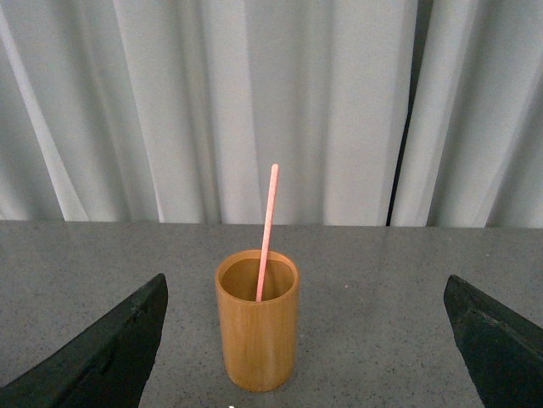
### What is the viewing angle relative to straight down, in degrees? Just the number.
62

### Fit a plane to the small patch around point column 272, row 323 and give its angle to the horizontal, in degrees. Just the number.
90

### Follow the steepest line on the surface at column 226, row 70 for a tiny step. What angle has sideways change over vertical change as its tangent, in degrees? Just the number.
5

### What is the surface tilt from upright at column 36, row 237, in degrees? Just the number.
90

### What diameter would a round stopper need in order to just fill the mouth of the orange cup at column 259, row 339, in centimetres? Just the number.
7.4

